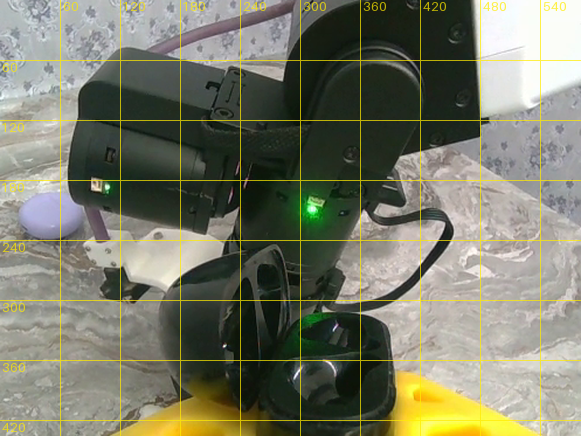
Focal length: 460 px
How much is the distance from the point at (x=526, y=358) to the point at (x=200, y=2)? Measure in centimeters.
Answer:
approx 63.9 cm
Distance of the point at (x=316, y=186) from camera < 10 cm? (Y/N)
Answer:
N
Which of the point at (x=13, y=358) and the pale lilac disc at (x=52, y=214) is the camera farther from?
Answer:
The pale lilac disc at (x=52, y=214).
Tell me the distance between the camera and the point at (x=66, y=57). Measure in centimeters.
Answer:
Approximately 59.7 cm.
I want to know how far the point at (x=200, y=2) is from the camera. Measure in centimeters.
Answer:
I'd estimate 69.5 cm.
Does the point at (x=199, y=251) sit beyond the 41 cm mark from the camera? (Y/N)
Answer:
N
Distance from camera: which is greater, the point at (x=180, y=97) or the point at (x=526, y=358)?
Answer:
That's the point at (x=526, y=358).
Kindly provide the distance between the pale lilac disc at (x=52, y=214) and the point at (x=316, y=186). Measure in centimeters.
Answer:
Roughly 31.1 cm in a straight line.
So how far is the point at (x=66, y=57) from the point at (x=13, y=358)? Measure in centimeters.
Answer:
~41.7 cm
